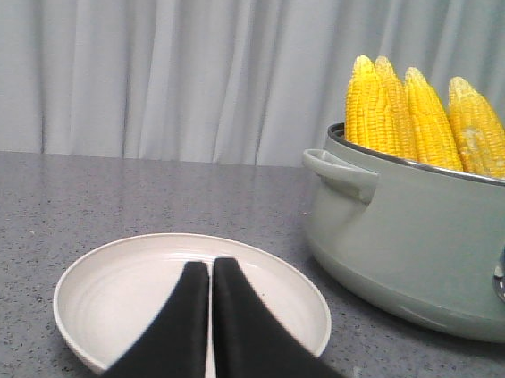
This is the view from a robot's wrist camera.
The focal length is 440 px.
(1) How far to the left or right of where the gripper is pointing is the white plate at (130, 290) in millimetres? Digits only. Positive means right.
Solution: -59
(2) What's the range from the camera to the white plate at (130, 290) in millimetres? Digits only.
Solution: 354
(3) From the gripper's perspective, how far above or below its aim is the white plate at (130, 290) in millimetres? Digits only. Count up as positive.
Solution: -142
